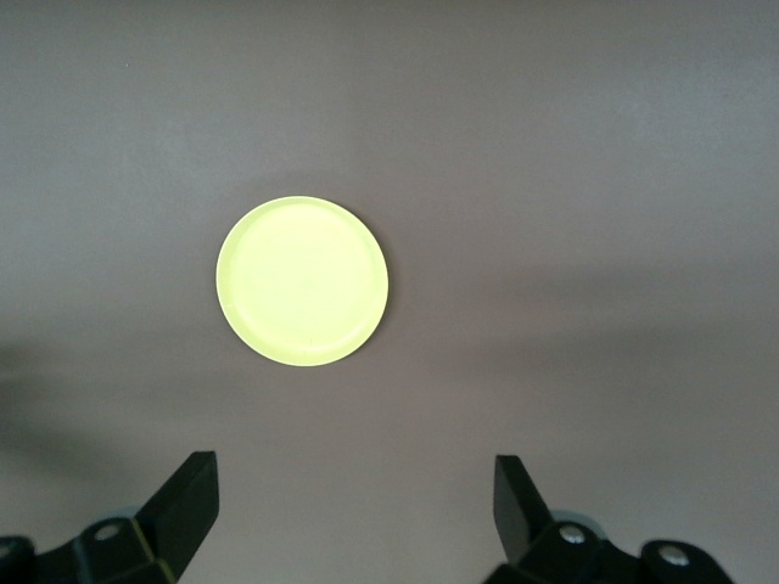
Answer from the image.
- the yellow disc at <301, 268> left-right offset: Left by 8.7 centimeters
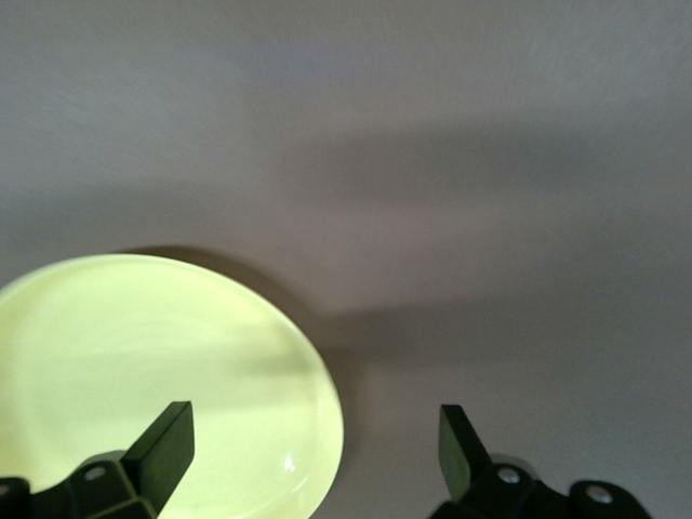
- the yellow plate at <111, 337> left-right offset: Left by 10.8 centimeters
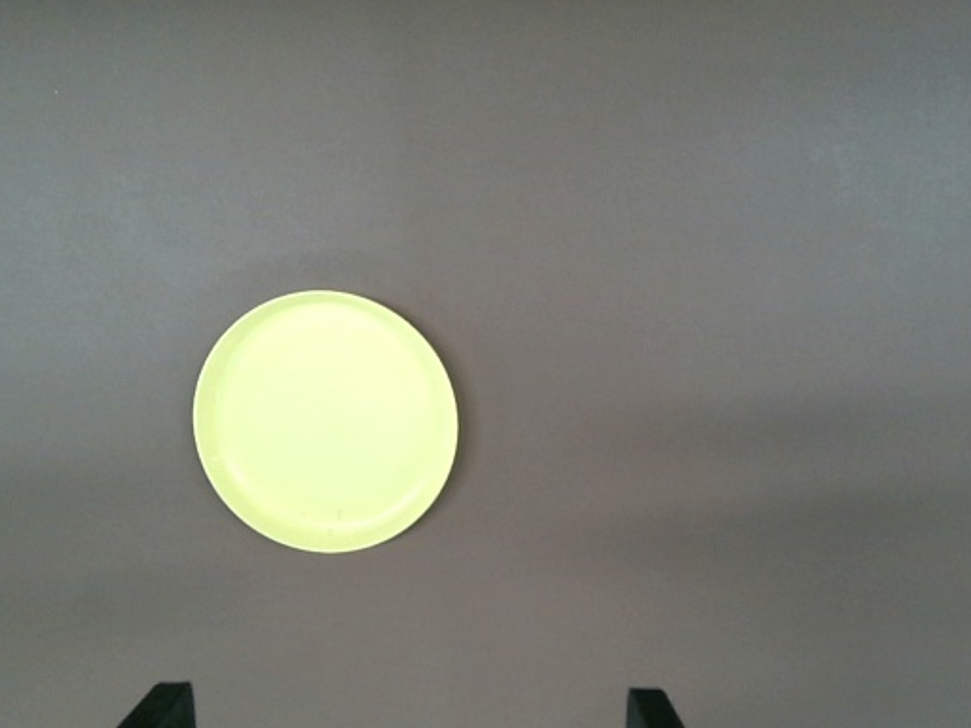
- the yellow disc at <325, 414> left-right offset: Left by 8.8 centimeters
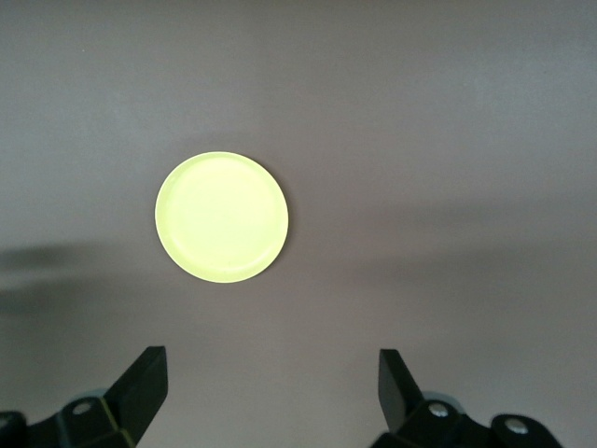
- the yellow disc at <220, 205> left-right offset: Left by 10.1 centimeters
